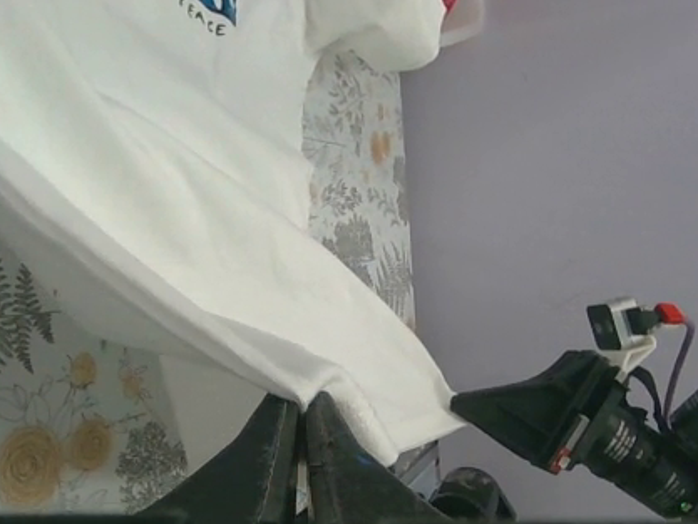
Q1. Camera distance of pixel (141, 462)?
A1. Seen from the camera, pixel (141, 462) lies at a depth of 36.4 centimeters.

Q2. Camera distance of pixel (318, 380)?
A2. Seen from the camera, pixel (318, 380) lies at a depth of 14.2 centimeters.

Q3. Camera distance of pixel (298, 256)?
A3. Seen from the camera, pixel (298, 256) lies at a depth of 45.4 centimeters.

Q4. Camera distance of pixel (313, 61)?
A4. Seen from the camera, pixel (313, 61) lies at a depth of 62.0 centimeters.

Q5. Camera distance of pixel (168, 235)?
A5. Seen from the camera, pixel (168, 235) lies at a depth of 36.9 centimeters.

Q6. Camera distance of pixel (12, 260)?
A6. Seen from the camera, pixel (12, 260) lies at a depth of 29.5 centimeters.

